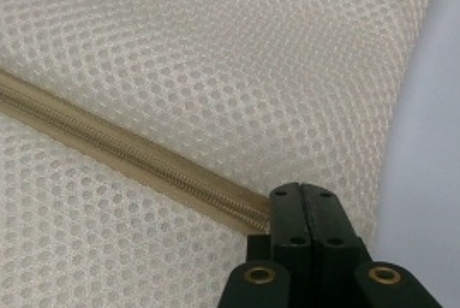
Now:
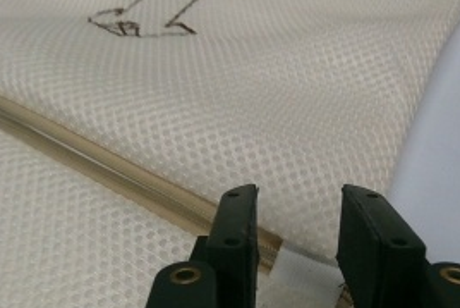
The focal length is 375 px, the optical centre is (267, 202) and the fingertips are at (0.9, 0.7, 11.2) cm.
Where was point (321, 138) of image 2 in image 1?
[314, 81]
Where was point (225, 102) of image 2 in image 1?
[223, 35]
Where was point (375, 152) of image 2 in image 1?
[374, 98]
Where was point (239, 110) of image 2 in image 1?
[240, 48]
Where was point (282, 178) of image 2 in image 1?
[270, 130]
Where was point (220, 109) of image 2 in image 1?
[218, 45]
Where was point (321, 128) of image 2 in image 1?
[318, 69]
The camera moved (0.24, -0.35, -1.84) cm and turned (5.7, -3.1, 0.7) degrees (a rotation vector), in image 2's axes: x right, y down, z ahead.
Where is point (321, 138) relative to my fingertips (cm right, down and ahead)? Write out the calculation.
Match in image 1: (314, 81)
Lens distortion: small
Corrected for the turn = (314, 81) rotated by (-5.7, 3.1, -0.7) degrees = (332, 120)
Parallax in y = 120 − 138 = -18 px
Pixels from centre = 120 − 202 = -82 px
Depth = (focal length × move down − pixels from centre × move ahead) ÷ parallax = (375 × (-0.35) − (-82) × (-1.84)) ÷ (-18) = (-131.25 − 150.88) ÷ (-18) = -282.13 ÷ (-18) = 15.7 cm
Right of the camera = (x − centre x) × depth ÷ focal length = (321 − 267) × 15.7 ÷ 375 = 2.3 cm
Down from the camera = (y − centre y) × depth ÷ focal length = (138 − 202) × 15.7 ÷ 375 = -2.7 cm
From the fingertips = (right, down, depth) − fingertips = (2.3, -2.7, 15.7) − (0.9, 0.7, 11.2) = (1.4, -3.4, 4.5) cm
Would closing now pinch that exact spot? no
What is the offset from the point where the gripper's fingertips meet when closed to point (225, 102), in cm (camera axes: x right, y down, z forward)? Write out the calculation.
Match in image 1: (223, 35)
Lens distortion: small
Corrected for the turn = (223, 35) rotated by (-5.7, 3.1, -0.7) degrees = (243, 79)
Parallax in y = 79 − 102 = -23 px
Pixels from centre = 79 − 202 = -123 px
Depth = (focal length × move down − pixels from centre × move ahead) ÷ parallax = (375 × (-0.35) − (-123) × (-1.84)) ÷ (-23) = (-131.25 − 226.32) ÷ (-23) = -357.57 ÷ (-23) = 15.5 cm
Right of the camera = (x − centre x) × depth ÷ focal length = (225 − 267) × 15.5 ÷ 375 = -1.7 cm
Down from the camera = (y − centre y) × depth ÷ focal length = (102 − 202) × 15.5 ÷ 375 = -4.1 cm
From the fingertips = (right, down, depth) − fingertips = (-1.7, -4.1, 15.5) − (0.9, 0.7, 11.2) = (-2.6, -4.8, 4.3) cm
Would closing now pinch that exact spot? no
